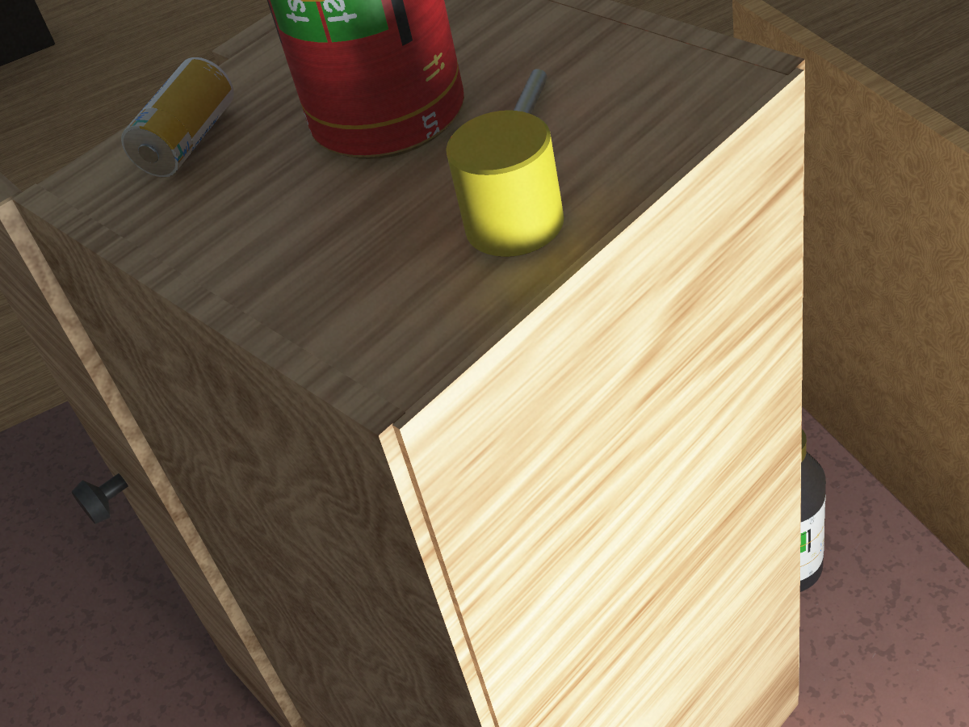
| dist the cylinder at pixel <506, 182> to point <291, 718> | 529mm |
| the battery at pixel <178, 117>/the cylinder at pixel <506, 182> farther from lens | the battery |
| spatial distance point <807, 671> to the battery at pixel <178, 117> | 586mm |
| depth excess of point <966, 554> over point <799, 241> | 801mm |
| point <471, 35> z distance from camera | 557mm |
| range to point <807, 671> | 863mm |
